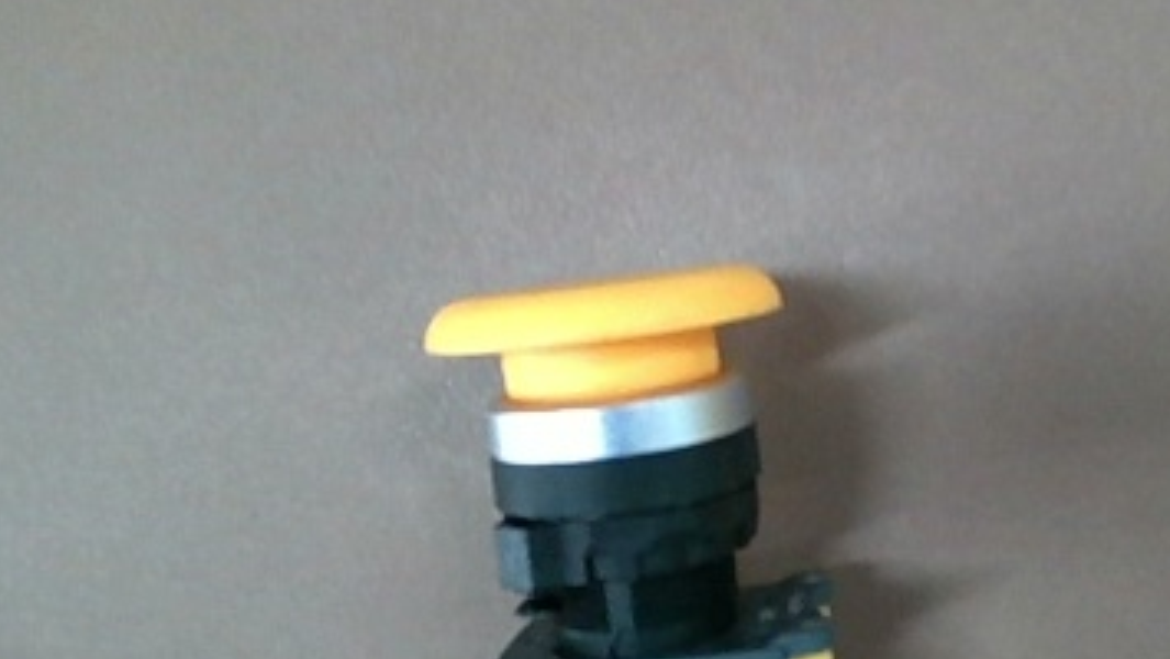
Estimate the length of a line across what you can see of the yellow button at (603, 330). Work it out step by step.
Actual span: about 1.3 cm
Endpoints: (597, 281), (613, 398)
Apparent span = sqrt((613 - 597)^2 + (398 - 281)^2) = 118 px
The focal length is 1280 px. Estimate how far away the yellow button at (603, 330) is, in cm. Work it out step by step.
Depth = focal length * actual span / apparent span = 1280 * 1.3 / 118 = 14.1 cm
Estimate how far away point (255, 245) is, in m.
0.18
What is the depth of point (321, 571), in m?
0.18
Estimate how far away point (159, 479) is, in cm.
18.1
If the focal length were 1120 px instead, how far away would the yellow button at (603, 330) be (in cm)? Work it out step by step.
Depth = focal length * actual span / apparent span = 1120 * 1.3 / 118 = 12.3 cm
